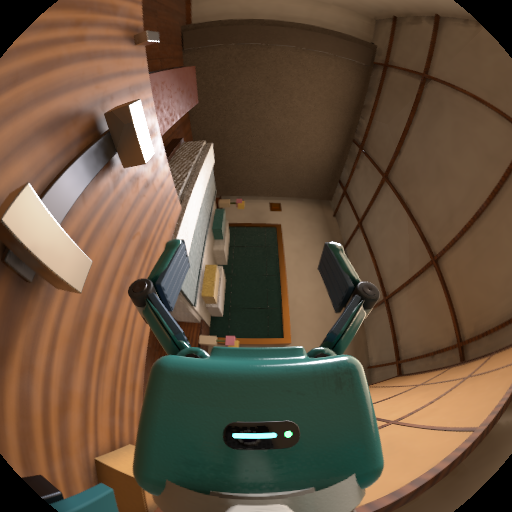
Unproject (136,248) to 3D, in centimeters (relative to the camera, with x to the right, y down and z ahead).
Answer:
(-25.5, -1.6, 36.3)

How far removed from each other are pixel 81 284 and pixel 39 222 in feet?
0.261

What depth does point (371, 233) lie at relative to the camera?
271.7cm

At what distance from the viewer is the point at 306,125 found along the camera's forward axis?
275.4 cm

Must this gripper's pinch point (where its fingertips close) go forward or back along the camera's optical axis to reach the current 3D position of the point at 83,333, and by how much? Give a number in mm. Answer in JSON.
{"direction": "forward", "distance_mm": 53}

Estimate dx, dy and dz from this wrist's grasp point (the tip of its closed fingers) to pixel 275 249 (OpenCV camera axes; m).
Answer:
(0.336, -0.110, 3.202)

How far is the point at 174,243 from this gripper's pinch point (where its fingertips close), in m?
0.055

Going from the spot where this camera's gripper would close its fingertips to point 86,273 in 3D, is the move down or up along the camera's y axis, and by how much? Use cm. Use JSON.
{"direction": "down", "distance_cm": 2.0}

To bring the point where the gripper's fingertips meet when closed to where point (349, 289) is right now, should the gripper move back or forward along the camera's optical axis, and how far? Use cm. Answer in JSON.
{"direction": "back", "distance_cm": 4.0}

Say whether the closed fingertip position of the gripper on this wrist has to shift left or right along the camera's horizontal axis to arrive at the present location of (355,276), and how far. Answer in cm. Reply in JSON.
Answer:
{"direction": "right", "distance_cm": 5.8}

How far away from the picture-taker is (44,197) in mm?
114

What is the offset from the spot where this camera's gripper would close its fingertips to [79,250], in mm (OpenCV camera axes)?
(-177, -4, 3)

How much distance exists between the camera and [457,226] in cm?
110.3

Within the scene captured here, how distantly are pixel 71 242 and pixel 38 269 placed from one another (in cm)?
4.7

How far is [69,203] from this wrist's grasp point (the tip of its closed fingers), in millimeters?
240

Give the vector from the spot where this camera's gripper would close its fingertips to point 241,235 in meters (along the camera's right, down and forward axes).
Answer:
(-0.260, -0.367, 3.352)

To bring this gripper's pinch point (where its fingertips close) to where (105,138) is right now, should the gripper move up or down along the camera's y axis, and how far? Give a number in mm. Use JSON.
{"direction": "up", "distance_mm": 178}

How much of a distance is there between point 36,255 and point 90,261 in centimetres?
7.3

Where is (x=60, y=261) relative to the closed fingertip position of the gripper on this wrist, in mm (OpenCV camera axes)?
(-176, 7, -24)

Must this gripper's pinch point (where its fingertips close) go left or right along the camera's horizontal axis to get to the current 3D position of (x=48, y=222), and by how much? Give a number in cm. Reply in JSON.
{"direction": "left", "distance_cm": 17.5}
